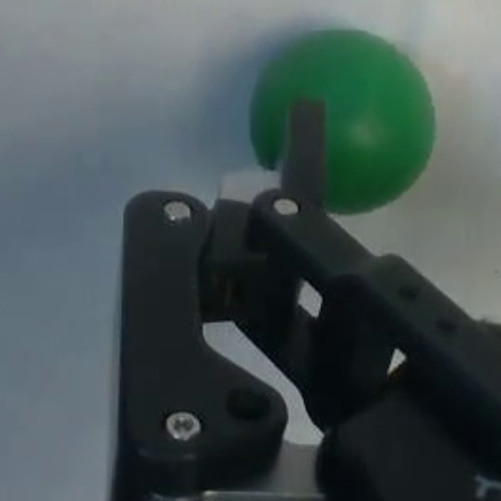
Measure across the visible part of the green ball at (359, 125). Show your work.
Physical size ≈ 4.4 cm
Edge pixels: (267, 67), (424, 167)
Size in pixels = √((424 − 267)² + (167 − 67)²) = 186 px
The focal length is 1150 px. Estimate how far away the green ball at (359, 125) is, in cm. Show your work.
Depth = focal length × physical size ÷ size in pixels = 1150 × 4.4 ÷ 186 = 27.2 cm
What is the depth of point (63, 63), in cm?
29.6
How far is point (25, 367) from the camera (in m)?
0.35
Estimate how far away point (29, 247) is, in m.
0.33
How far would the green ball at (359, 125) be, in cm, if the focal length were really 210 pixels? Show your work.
Depth = focal length × physical size ÷ size in pixels = 210 × 4.4 ÷ 186 = 5.0 cm
